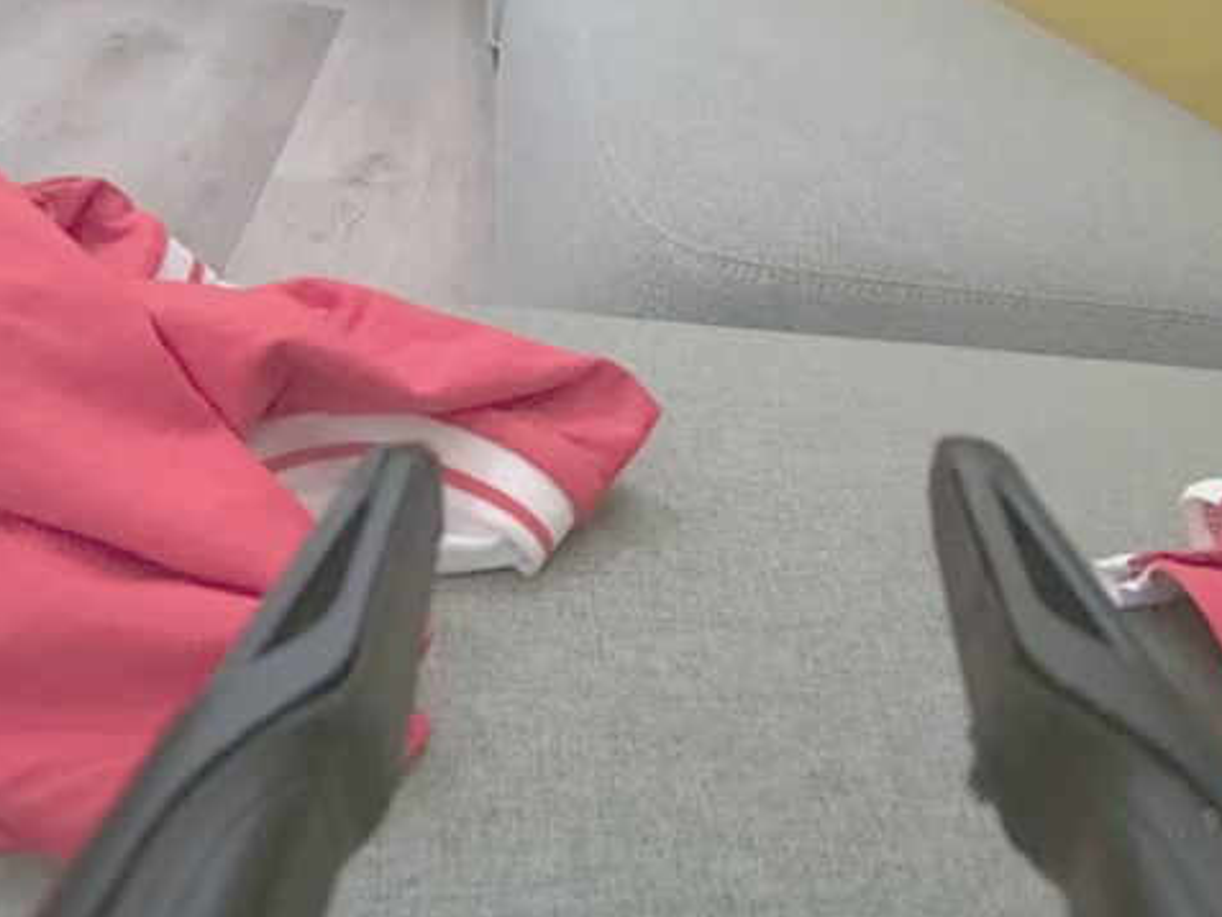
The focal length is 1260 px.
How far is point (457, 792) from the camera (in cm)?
22.0
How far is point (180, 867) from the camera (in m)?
0.066
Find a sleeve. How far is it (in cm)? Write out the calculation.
Position in the image: (339, 372)
Opposite edges: (181, 362), (605, 489)
Apparent size = √((605 - 181)² + (489 - 362)²) = 443 px
True size ≈ 9.4 cm
Depth = focal length × true size / apparent size = 1260 × 9.4 / 443 = 26.7 cm
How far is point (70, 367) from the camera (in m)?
0.229
